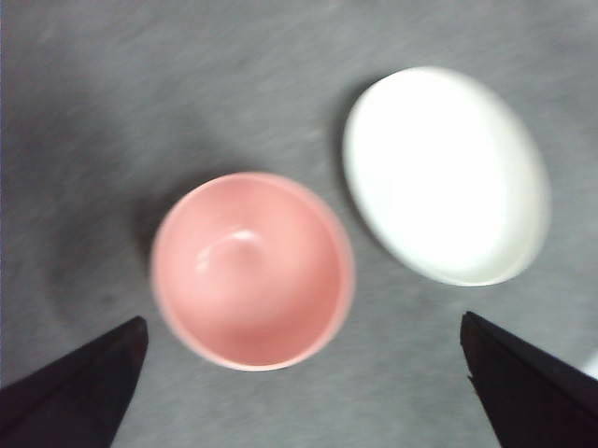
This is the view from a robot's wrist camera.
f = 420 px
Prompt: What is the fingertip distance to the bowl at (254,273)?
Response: roughly 0.189 meters

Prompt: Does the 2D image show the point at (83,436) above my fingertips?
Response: no

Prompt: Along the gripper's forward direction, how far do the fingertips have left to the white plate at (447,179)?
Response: roughly 0.278 meters

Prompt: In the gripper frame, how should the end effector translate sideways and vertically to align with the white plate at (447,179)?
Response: right: 0.130 meters, down: 0.028 meters

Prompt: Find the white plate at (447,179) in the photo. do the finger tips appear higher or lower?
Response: lower

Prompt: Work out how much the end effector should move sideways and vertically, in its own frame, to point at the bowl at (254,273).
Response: left: 0.038 meters, down: 0.070 meters

